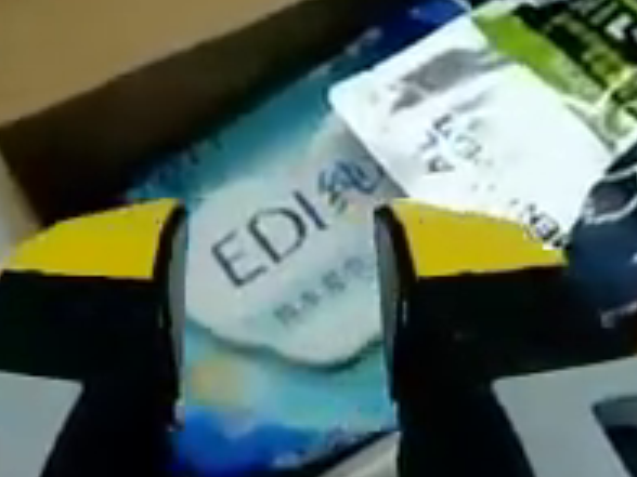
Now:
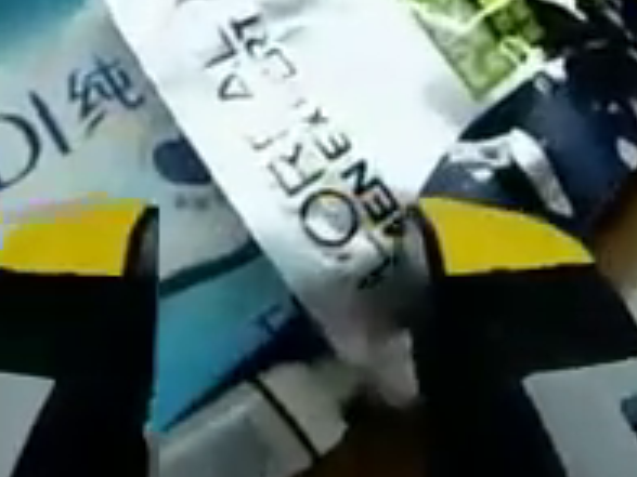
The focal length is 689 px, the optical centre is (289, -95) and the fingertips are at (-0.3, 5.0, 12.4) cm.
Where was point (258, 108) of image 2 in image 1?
[457, 177]
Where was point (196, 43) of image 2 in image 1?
[409, 139]
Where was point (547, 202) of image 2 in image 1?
out of view
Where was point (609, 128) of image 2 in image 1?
out of view
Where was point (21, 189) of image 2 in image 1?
[293, 259]
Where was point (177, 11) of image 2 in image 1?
[392, 119]
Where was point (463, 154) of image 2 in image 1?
[603, 191]
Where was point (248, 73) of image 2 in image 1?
[448, 153]
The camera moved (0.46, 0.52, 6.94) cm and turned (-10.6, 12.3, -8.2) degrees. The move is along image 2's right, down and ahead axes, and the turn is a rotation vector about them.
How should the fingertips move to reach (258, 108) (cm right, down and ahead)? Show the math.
Match in image 1: (457, 177)
Lens distortion: too large to triangulate
Estimated depth ≈ 13.9 cm
Right of the camera = (x - centre x) * depth / focal length = (258 - 289) * 13.9 / 689 = -0.6 cm
Down from the camera = (y - centre y) * depth / focal length = (108 - (-95)) * 13.9 / 689 = 4.1 cm
Offset = (right, down, depth) - fingertips = (-0.6, 4.1, 13.9) - (-0.3, 5.0, 12.4) = (-0.3, -0.9, 1.5) cm
If I closed now, would that point be between the fingertips? maybe
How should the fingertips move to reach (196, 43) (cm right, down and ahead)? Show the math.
Match in image 1: (409, 139)
Lens distortion: too large to triangulate
Estimated depth ≈ 14.4 cm
Right of the camera = (x - centre x) * depth / focal length = (196 - 289) * 14.4 / 689 = -1.9 cm
Down from the camera = (y - centre y) * depth / focal length = (43 - (-95)) * 14.4 / 689 = 2.9 cm
Offset = (right, down, depth) - fingertips = (-1.9, 2.9, 14.4) - (-0.3, 5.0, 12.4) = (-1.6, -2.1, 2.0) cm
If I closed now, would that point be between the fingertips? no
